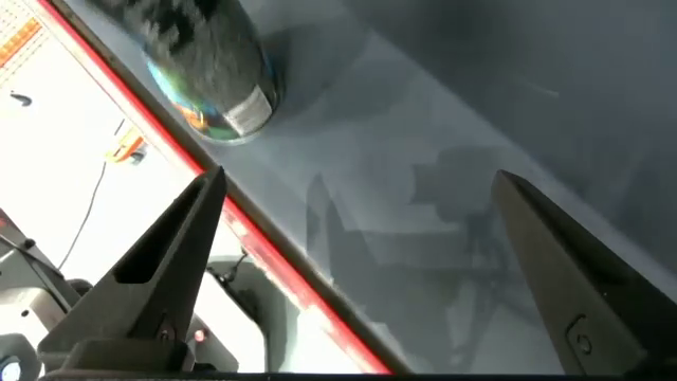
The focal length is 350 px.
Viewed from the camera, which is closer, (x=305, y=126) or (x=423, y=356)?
(x=423, y=356)

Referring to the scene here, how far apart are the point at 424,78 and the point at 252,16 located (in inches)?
5.45

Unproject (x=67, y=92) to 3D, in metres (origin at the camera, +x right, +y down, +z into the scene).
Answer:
(-1.017, -0.366, 1.288)

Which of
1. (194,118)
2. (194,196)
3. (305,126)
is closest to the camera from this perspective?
(194,196)

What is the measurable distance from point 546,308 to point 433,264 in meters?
0.121

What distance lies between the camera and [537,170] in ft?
0.725

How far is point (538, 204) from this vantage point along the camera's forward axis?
0.102m

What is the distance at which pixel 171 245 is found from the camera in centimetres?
8.6

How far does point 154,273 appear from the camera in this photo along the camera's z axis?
7.8cm

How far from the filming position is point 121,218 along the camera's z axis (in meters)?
1.164

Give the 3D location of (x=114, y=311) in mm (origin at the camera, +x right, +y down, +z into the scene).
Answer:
(-45, 25, 69)

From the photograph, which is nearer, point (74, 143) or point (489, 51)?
point (489, 51)

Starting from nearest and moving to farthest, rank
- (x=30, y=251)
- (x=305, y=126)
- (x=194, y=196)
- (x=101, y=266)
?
1. (x=194, y=196)
2. (x=305, y=126)
3. (x=30, y=251)
4. (x=101, y=266)

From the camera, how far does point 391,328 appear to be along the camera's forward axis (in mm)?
207

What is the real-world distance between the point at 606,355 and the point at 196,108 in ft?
0.651

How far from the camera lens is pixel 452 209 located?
0.722 ft

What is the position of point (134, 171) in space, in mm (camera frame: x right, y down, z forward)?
(-703, -62, 1192)

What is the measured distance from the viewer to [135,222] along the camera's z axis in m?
1.155

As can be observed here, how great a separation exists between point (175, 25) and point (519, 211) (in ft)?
0.495

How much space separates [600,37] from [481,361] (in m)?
0.229

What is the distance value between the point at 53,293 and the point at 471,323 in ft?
1.293

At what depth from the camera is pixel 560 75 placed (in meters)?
0.233
